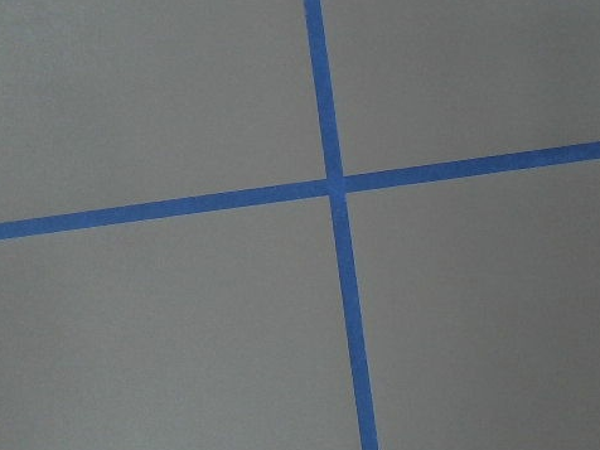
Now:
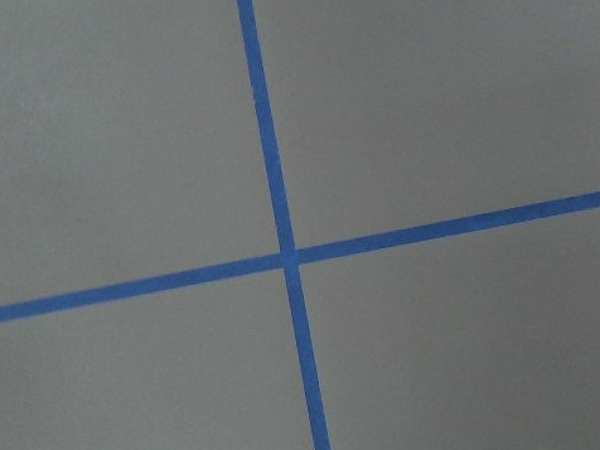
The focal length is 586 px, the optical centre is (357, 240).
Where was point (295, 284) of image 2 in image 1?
[341, 212]
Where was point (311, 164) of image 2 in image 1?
[365, 84]
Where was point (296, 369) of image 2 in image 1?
[338, 306]
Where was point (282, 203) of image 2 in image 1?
[331, 126]
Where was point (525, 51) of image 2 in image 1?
out of view
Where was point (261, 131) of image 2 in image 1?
[311, 45]
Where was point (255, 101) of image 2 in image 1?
[306, 10]
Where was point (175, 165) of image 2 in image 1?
[216, 78]
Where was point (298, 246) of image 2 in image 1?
[346, 173]
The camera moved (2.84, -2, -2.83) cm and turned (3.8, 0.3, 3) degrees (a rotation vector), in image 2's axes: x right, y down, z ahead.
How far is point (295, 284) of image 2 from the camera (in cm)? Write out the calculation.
Match in image 1: (341, 212)
Lens distortion: small
Corrected for the turn = (341, 212) rotated by (-3.8, -0.3, -3) degrees = (338, 252)
Shift in x = 338 - 295 = 43 px
Pixels from centre = 338 - 357 = -19 px
Depth = (focal length * move right - pixels from centre * move ahead) / shift = (586 * 2.84 - (-19) * (-2.83)) / 43 = (1664.24 - 53.77) / 43 = 1610.47 / 43 = 37.5 cm
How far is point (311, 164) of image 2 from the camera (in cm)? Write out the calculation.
Match in image 1: (365, 84)
Lens distortion: small
Corrected for the turn = (365, 84) rotated by (-3.8, -0.3, -3) degrees = (355, 125)
Shift in x = 355 - 311 = 44 px
Pixels from centre = 355 - 357 = -2 px
Depth = (focal length * move right - pixels from centre * move ahead) / shift = (586 * 2.84 - (-2) * (-2.83)) / 44 = (1664.24 - 5.66) / 44 = 1658.58 / 44 = 37.7 cm
